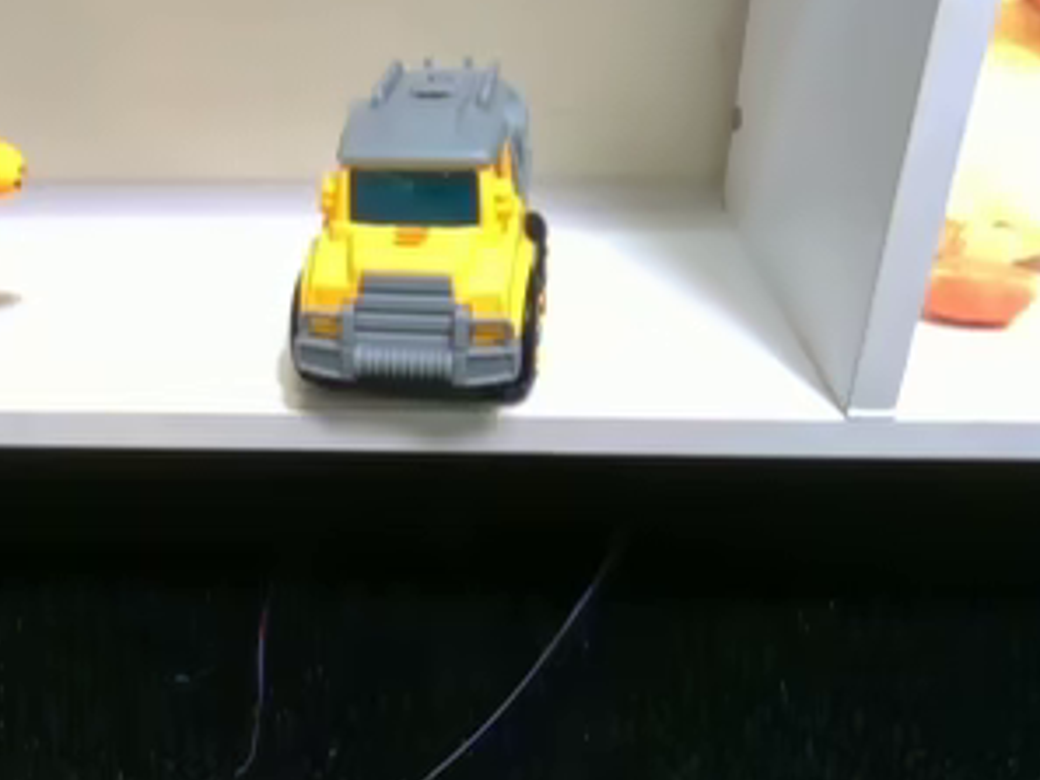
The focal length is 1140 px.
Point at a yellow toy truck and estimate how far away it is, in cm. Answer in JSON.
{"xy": [421, 292], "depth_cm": 25.8}
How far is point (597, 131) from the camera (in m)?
0.445
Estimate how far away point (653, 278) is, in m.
0.362
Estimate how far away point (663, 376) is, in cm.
30.2
